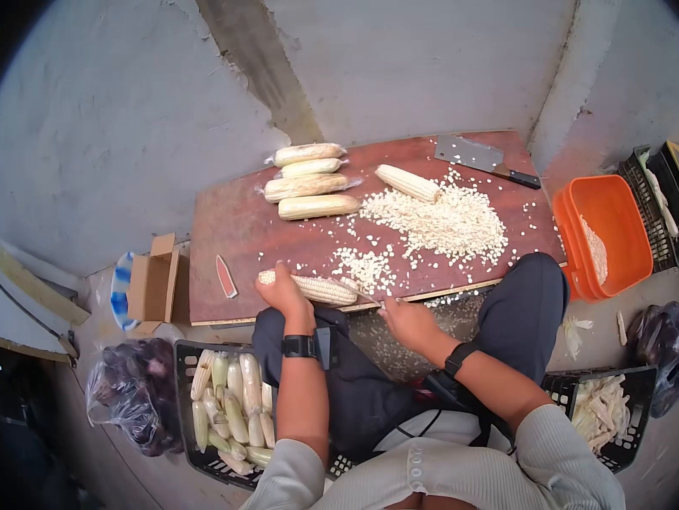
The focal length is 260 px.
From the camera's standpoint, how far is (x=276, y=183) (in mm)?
584

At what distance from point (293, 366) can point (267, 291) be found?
137 millimetres

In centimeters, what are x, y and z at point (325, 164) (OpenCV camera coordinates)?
(-3.5, -21.6, 59.5)

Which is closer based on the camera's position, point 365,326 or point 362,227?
point 362,227

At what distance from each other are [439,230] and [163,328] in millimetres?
1133

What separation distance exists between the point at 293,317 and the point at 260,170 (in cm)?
44.8

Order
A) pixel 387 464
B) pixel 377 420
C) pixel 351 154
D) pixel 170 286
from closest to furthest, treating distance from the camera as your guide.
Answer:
pixel 387 464
pixel 377 420
pixel 351 154
pixel 170 286

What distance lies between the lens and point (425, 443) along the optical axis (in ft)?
0.875

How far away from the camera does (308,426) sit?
324 mm

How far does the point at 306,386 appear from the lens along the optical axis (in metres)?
0.361

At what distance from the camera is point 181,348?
2.158 feet

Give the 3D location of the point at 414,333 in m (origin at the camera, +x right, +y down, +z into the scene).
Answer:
(0.126, 0.135, 0.419)

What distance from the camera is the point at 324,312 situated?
51.7cm

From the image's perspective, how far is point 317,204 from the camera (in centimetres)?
56.1

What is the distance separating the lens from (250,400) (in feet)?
2.180

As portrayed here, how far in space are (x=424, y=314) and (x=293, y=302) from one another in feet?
0.747

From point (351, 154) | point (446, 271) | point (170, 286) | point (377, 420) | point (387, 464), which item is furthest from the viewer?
point (170, 286)

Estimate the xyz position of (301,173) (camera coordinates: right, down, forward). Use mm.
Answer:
(-92, -195, 602)

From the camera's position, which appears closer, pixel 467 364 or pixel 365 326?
pixel 467 364

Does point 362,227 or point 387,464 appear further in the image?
point 362,227

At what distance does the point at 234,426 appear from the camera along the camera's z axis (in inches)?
24.46

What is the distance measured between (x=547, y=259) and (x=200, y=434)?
104.0 cm

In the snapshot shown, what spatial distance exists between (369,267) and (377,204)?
0.473 feet
